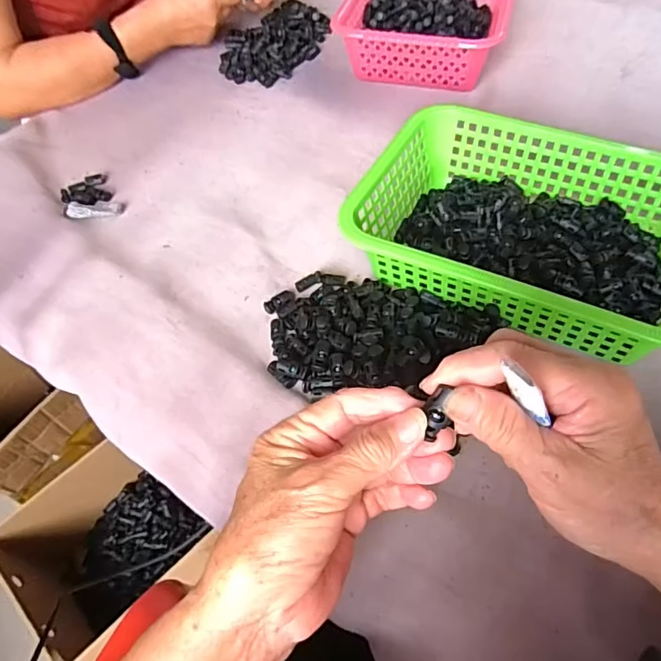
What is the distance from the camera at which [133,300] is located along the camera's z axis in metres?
0.472

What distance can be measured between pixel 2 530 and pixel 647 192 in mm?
903

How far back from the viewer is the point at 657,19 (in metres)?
0.820

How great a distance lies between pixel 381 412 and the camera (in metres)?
0.236

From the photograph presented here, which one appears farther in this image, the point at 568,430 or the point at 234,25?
the point at 234,25

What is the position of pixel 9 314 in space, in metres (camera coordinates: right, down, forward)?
(-0.308, -0.014, 0.511)

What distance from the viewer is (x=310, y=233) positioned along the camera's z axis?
1.755 ft

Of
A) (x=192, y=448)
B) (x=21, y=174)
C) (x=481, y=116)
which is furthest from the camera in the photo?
(x=21, y=174)

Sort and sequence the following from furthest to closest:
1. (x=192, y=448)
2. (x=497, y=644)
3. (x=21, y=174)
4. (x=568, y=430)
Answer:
1. (x=21, y=174)
2. (x=192, y=448)
3. (x=497, y=644)
4. (x=568, y=430)

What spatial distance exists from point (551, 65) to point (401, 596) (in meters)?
0.736

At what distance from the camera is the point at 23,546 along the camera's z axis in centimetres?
75.0

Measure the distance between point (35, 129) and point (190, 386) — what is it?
1.632 ft

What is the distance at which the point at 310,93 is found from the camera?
72.4cm

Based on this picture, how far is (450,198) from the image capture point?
1.645 ft

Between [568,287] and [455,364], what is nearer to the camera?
[455,364]

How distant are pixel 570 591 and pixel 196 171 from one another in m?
0.572

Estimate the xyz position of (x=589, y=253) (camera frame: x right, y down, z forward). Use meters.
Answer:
(0.233, -0.069, 0.443)

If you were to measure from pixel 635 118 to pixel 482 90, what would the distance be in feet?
0.661

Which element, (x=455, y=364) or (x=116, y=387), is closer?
(x=455, y=364)

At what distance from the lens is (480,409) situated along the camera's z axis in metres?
0.212

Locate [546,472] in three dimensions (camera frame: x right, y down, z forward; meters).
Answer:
(0.088, 0.058, 0.197)

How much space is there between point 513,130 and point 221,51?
512mm

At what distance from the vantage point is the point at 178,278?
19.37 inches
